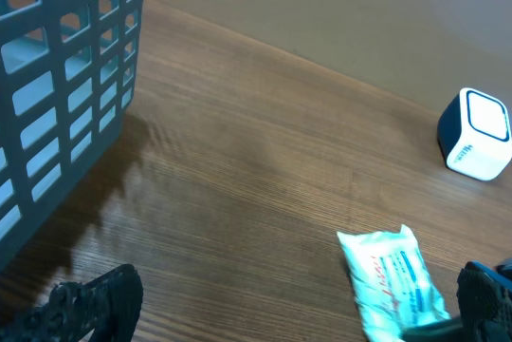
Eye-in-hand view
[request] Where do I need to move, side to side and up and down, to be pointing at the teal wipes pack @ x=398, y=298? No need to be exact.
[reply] 78 mm to the right and 127 mm down
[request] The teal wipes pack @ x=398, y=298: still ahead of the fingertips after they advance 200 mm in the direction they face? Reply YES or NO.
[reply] NO
